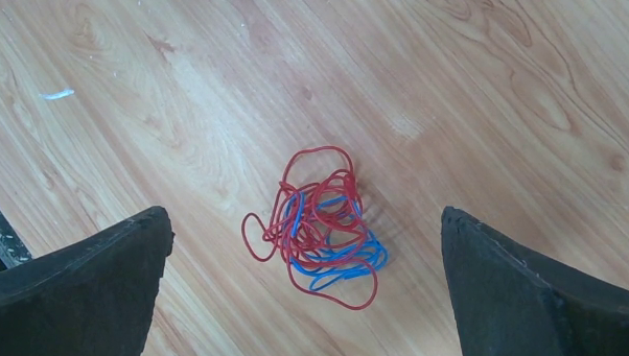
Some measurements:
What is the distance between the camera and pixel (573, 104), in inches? 9.7 in
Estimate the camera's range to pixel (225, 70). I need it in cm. 30.1 cm
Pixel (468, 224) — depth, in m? 0.120 m
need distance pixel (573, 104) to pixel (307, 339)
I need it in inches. 8.7 in
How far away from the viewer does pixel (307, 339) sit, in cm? 30.6 cm
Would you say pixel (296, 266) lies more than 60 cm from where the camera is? no
